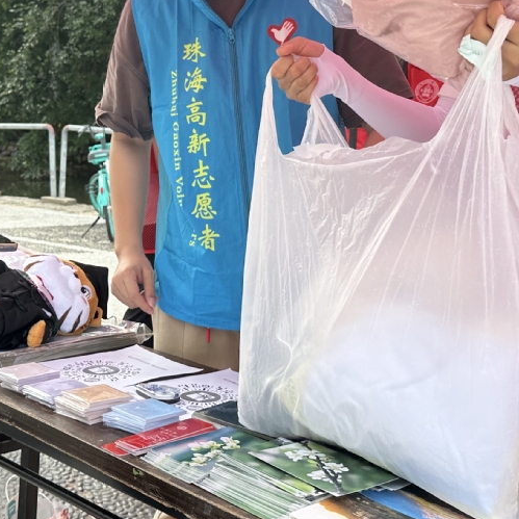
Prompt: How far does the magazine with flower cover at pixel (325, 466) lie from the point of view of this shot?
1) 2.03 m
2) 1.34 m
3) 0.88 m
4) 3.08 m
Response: 2

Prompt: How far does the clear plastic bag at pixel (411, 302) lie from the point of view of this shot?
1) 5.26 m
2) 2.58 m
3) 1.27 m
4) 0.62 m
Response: 3

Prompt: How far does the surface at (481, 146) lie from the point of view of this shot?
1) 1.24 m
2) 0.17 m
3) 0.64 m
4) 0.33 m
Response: 1

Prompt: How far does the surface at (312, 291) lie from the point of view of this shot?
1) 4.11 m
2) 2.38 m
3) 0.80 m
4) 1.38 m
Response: 4

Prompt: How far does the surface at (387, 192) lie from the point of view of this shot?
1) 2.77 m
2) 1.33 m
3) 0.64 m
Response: 2

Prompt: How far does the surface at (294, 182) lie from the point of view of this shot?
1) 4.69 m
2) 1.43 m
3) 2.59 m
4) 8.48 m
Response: 2

